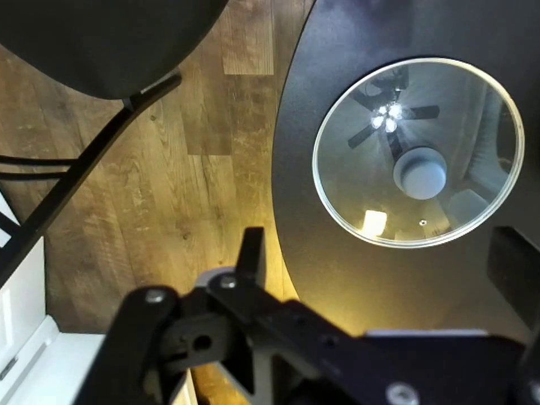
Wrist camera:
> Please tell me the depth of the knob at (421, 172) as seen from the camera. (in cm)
49.1 cm
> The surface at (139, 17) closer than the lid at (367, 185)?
no
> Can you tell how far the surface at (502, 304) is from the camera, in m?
0.631 m
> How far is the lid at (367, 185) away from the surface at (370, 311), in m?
0.233 m
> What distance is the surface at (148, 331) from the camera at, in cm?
9.7 cm
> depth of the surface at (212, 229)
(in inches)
62.9 in
